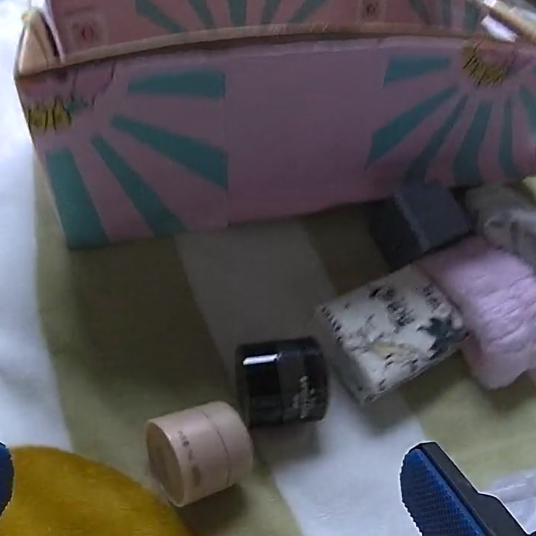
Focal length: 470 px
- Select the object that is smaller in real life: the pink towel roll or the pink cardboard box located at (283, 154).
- The pink towel roll.
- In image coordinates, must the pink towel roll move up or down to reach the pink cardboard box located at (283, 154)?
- Up.
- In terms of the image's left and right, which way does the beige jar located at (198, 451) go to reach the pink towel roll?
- Right.
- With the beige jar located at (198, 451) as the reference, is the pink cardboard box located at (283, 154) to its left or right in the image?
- Right.
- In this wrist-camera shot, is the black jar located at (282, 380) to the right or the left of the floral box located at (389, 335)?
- Left.
